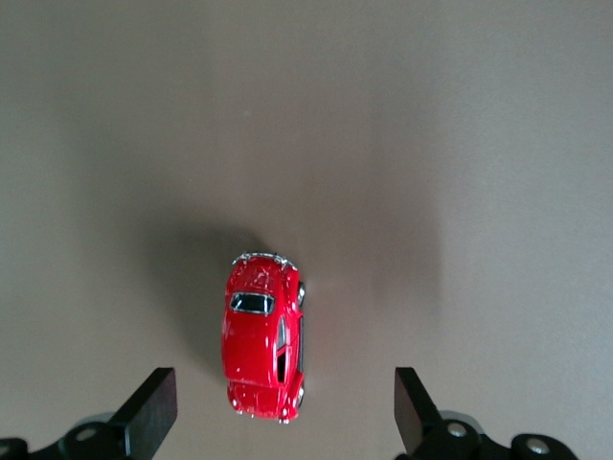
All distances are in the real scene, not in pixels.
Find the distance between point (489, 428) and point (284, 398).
It's about 12.0 cm.
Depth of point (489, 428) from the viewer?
The depth is 21.3 cm.
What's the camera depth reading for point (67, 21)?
Estimated at 22.8 cm.
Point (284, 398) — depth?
Depth: 21.8 cm.
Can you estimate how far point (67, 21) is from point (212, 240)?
It comes to 16.2 cm.
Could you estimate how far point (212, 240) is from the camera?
The depth is 23.5 cm.
